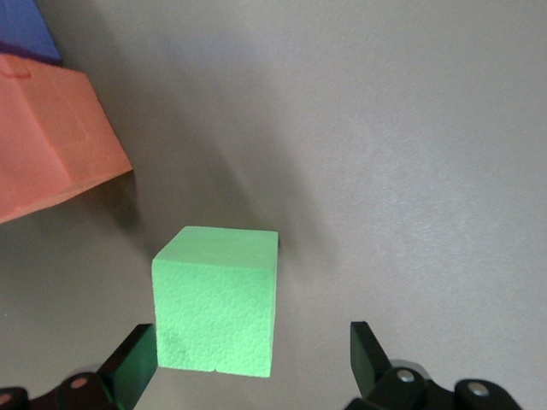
Q1. Camera-to-green block located at 218,299 range?
A1. Approx. 15.6 cm.

Q2. I'd like the distance from the camera to the point at 21,327.
A2. Approx. 23.7 cm.

Q3. If you measured straight from the point at 207,355 to the green block located at 218,299 with a ruler, what would you get?
A3. Approx. 3.2 cm.

Q4. In this picture, how far from the camera is the point at 178,389?
A4. Approx. 24.1 cm.

Q5. What's the straight distance from the point at 178,389 over to the point at 441,379?
A5. Approx. 18.8 cm.

Q6. Give me the direct distance from the point at 66,134 to the point at 286,259.
A6. Approx. 14.0 cm.

